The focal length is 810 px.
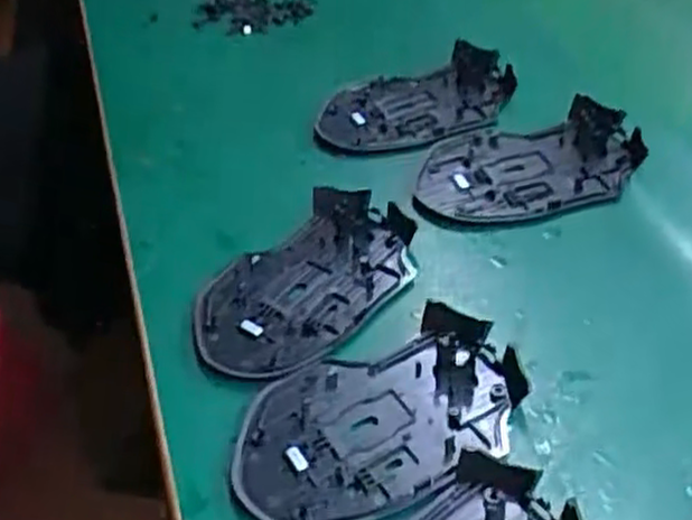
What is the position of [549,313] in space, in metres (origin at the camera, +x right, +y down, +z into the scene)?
(0.088, 0.023, 0.356)

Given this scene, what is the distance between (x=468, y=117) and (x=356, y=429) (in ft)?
0.715

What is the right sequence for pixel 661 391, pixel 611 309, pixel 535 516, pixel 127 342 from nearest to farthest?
pixel 535 516, pixel 661 391, pixel 611 309, pixel 127 342

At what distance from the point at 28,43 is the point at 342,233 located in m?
0.939

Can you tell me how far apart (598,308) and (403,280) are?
0.085 m

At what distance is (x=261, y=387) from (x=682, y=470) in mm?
162

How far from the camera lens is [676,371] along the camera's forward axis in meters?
0.330

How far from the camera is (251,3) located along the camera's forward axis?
0.626m

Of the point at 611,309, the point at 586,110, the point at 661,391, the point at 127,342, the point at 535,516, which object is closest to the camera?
the point at 535,516

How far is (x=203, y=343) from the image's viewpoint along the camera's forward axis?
35.2 cm

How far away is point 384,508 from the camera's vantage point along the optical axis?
28.9 cm

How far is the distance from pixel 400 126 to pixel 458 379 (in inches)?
7.35

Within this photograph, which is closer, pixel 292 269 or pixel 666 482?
pixel 666 482

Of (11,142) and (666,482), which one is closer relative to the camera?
(666,482)

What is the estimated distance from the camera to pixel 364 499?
0.959 feet

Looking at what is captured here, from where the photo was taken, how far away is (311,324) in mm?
359

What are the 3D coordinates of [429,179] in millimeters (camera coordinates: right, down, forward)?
(43, -42, 425)

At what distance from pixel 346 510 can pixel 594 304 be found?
144 millimetres

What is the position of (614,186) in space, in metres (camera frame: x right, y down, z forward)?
(0.133, -0.036, 0.409)

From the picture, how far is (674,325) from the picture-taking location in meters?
0.347

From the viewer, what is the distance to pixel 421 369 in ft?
1.098

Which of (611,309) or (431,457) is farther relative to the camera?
(611,309)

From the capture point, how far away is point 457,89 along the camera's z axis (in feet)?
1.601
